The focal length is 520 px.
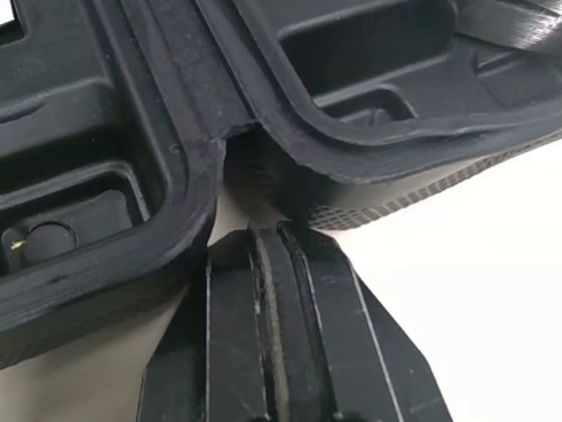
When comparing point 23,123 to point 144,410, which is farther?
point 23,123

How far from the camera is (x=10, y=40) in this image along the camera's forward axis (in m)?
0.098

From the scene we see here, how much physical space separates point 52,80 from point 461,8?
87 mm

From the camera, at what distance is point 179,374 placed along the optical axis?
6.1 centimetres

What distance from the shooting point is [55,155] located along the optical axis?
0.092m

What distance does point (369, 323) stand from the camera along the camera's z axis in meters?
0.067

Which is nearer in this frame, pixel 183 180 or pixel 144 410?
pixel 144 410

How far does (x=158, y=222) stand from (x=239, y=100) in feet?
0.081

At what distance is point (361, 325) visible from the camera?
2.62 inches

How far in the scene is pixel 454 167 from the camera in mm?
94

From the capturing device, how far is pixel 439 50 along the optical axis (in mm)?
119

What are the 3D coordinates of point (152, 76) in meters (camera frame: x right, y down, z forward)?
(-0.022, -0.023, 0.087)

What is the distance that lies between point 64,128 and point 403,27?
0.234 feet

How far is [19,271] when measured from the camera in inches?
2.82

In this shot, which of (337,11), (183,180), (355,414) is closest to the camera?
(355,414)

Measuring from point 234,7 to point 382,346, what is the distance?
65 millimetres

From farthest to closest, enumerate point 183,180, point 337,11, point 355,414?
point 337,11, point 183,180, point 355,414

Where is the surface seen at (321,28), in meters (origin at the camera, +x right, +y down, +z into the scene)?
(0.008, -0.035, 0.101)

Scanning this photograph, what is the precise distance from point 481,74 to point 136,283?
0.087 meters

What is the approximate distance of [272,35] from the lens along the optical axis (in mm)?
93

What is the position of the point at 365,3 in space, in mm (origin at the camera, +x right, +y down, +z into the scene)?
(17, -41, 105)

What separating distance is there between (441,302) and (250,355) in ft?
0.185

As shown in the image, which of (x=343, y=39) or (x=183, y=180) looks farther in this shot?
(x=343, y=39)
